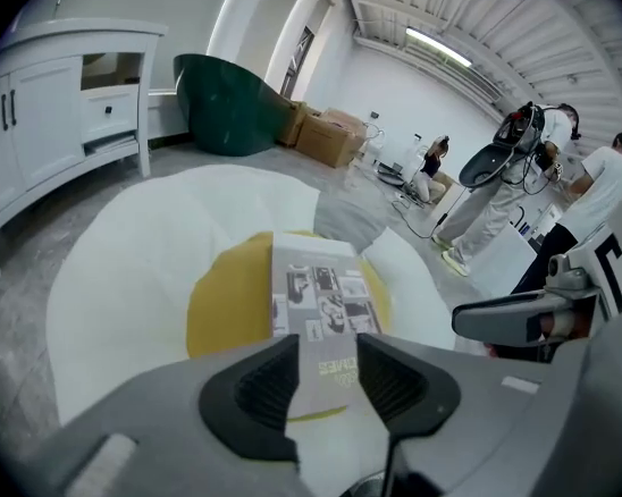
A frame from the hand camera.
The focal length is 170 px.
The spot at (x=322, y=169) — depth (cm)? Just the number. 171.5
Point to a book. (x=320, y=298)
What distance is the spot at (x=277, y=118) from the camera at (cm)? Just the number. 141.2
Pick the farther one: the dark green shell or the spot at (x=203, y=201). dark green shell
